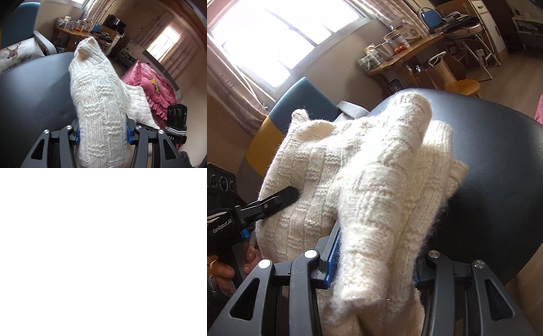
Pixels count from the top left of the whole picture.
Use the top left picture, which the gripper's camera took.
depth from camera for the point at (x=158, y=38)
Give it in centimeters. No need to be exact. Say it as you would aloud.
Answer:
One hundred sixty-five centimetres.
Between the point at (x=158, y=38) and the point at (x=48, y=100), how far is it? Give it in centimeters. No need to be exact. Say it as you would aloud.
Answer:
Two hundred ninety-three centimetres.
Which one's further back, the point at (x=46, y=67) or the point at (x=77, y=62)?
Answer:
The point at (x=46, y=67).
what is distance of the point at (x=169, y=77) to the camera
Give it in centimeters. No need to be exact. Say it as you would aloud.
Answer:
One hundred ninety-seven centimetres.
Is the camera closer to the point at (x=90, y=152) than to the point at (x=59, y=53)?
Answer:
Yes.
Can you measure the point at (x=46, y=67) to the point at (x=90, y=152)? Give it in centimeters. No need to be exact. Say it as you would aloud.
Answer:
Thirty-five centimetres.
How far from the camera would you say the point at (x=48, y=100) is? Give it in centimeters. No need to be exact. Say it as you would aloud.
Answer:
Twenty centimetres.
